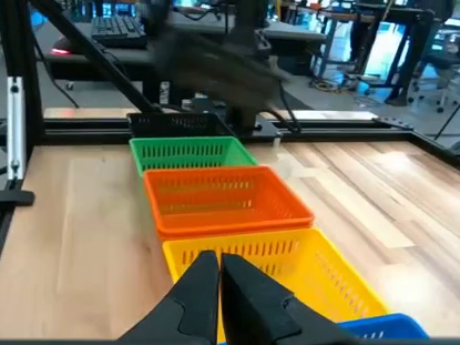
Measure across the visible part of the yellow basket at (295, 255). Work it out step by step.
Physical size ≈ 15.3 cm
Edges: (180, 239), (370, 286)
Apparent size = √((370 − 180)² + (286 − 239)²) = 196 px
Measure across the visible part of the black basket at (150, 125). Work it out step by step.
Physical size ≈ 15.2 cm
Edges: (130, 125), (225, 125)
Apparent size = 225 − 130 = 95 px
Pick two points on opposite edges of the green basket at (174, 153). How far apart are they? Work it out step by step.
Physical size ≈ 15.1 cm
Edges: (135, 157), (249, 153)
Apparent size = √((249 − 135)² + (157 − 153)²) = 114 px
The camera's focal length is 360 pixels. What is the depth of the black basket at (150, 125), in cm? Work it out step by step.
Distance from the camera = focal length × physical size ÷ apparent size = 360 × 15.2 ÷ 95 = 57.6 cm
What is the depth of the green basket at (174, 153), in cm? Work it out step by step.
Distance from the camera = focal length × physical size ÷ apparent size = 360 × 15.1 ÷ 114 = 47.7 cm
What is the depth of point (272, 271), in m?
0.35
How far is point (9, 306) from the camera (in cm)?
30.6
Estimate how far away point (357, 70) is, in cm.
405.6
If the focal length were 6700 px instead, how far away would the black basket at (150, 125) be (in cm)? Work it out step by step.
Distance from the camera = focal length × physical size ÷ apparent size = 6700 × 15.2 ÷ 95 = 1072.0 cm
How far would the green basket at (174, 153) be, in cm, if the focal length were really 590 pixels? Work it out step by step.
Distance from the camera = focal length × physical size ÷ apparent size = 590 × 15.1 ÷ 114 = 78.1 cm
